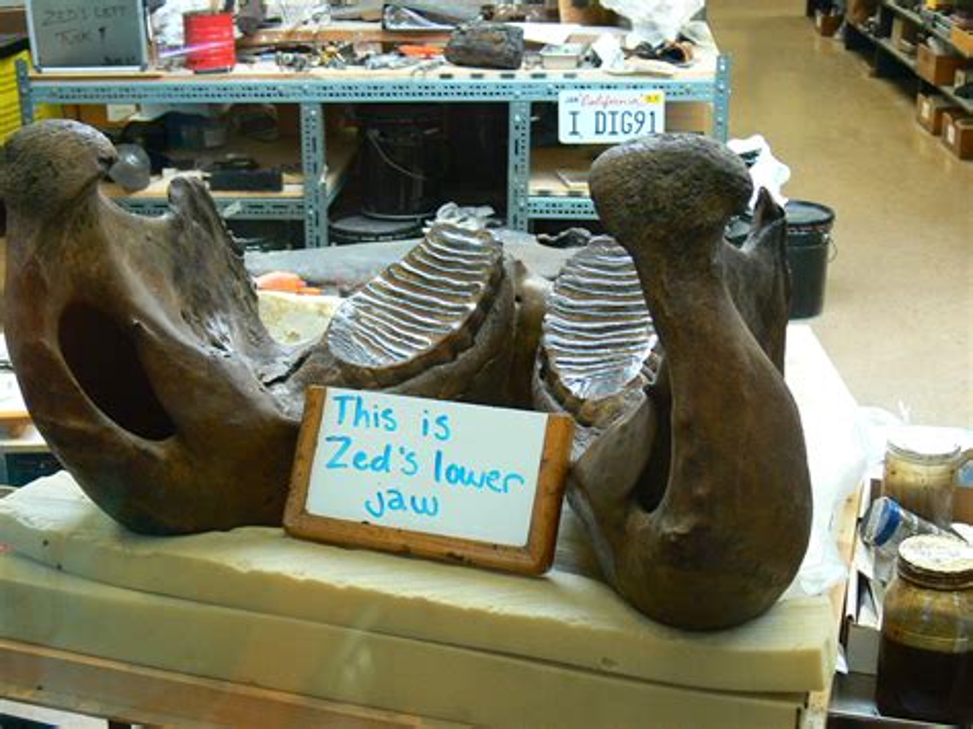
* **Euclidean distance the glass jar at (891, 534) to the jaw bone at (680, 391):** 0.69 m
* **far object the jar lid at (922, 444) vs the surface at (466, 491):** The jar lid at (922, 444)
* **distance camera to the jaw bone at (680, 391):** 1.99 m
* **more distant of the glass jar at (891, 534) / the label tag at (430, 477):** The glass jar
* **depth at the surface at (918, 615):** 2.27 m
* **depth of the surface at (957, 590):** 2.25 m
